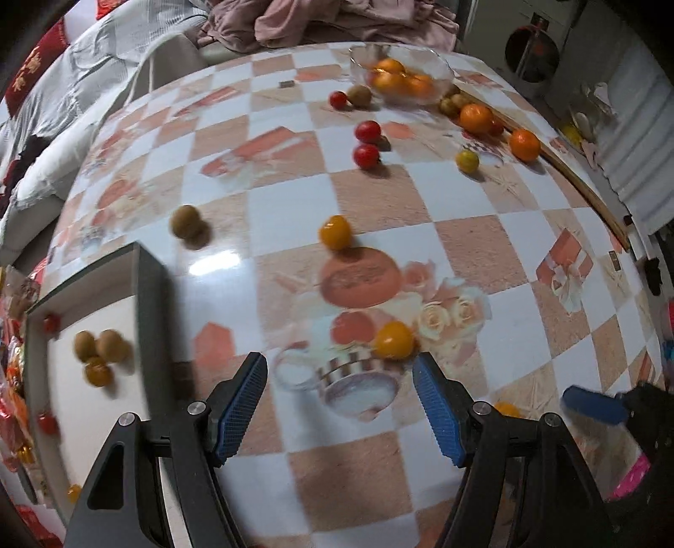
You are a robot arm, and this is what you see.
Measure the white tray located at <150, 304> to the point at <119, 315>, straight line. That's roughly 2.1 inches.
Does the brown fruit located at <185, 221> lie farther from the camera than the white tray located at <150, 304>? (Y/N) Y
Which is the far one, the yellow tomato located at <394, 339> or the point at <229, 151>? The point at <229, 151> is the more distant one.
